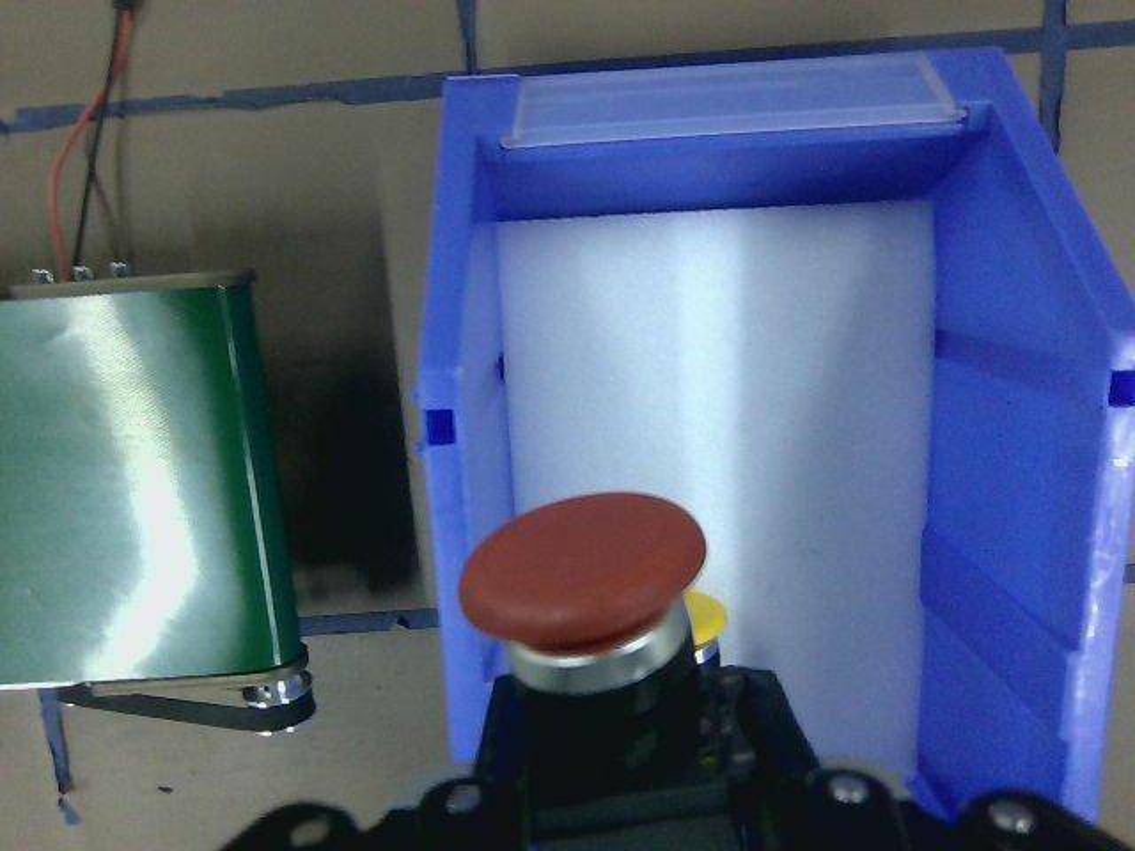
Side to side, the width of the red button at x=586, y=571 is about 0.041 m.
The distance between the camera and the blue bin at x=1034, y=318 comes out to 0.258 m.
